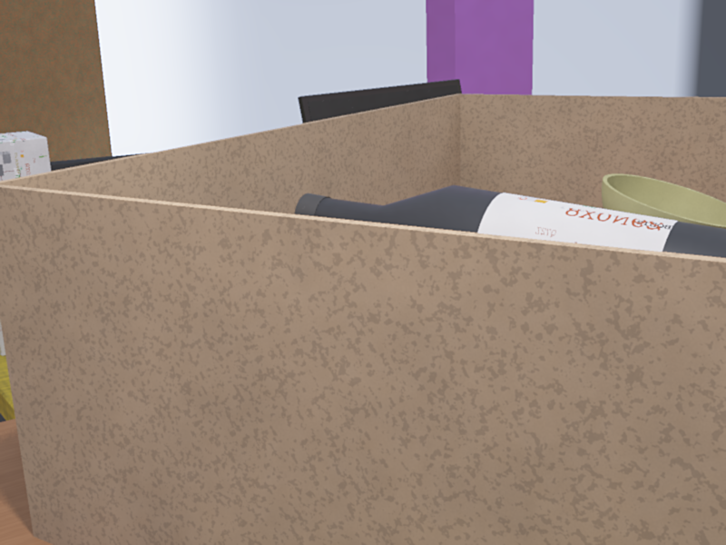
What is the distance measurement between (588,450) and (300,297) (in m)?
0.136

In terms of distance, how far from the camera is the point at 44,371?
1.631 ft

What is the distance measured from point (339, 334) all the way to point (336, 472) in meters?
0.067

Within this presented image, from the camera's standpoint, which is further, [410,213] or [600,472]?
[410,213]

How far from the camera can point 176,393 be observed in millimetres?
442

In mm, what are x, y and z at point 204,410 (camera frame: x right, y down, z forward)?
(-78, 68, 435)

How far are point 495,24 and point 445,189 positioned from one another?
7.114 ft

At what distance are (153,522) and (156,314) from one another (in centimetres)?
12.3

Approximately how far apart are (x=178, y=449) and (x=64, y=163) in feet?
5.071

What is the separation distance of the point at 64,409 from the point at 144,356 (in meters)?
0.081

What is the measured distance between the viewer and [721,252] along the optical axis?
1.596ft

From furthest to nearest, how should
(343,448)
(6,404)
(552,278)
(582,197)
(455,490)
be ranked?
1. (582,197)
2. (6,404)
3. (343,448)
4. (455,490)
5. (552,278)

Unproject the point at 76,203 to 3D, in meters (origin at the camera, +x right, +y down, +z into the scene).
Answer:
(-0.145, -0.035, 0.447)

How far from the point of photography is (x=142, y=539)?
0.488 metres

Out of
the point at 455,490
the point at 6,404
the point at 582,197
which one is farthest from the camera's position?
the point at 582,197

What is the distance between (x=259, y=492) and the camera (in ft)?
1.405

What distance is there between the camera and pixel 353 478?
1.292ft

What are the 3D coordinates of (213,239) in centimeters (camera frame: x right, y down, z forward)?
(-6.8, -1.5, 40.3)

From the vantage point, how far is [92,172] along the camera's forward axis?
21.43 inches

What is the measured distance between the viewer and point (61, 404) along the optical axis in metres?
0.496

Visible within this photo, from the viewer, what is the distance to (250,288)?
398 millimetres

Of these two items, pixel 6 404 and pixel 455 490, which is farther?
pixel 6 404
